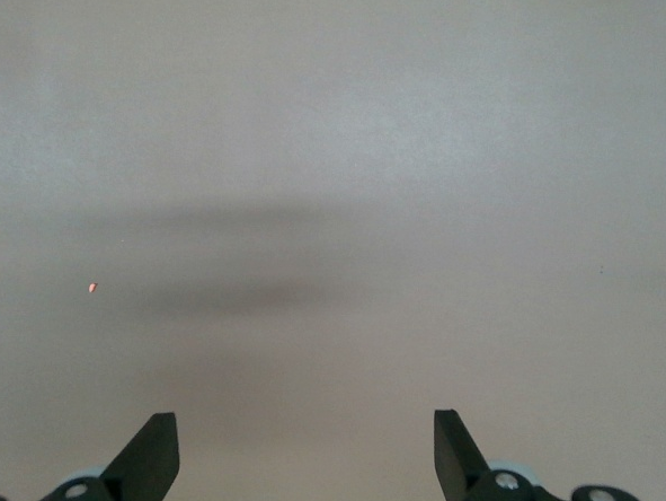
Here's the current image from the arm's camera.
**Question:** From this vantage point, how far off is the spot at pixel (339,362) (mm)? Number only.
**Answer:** 577

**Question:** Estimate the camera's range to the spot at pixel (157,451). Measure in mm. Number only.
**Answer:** 131

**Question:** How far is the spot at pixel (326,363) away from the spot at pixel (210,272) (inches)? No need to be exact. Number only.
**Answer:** 8

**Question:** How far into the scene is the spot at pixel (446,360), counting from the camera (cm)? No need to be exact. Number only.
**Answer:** 57

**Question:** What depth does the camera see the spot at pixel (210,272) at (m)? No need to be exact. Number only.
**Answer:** 0.56

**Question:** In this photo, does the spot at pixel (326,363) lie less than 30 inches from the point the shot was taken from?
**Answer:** Yep

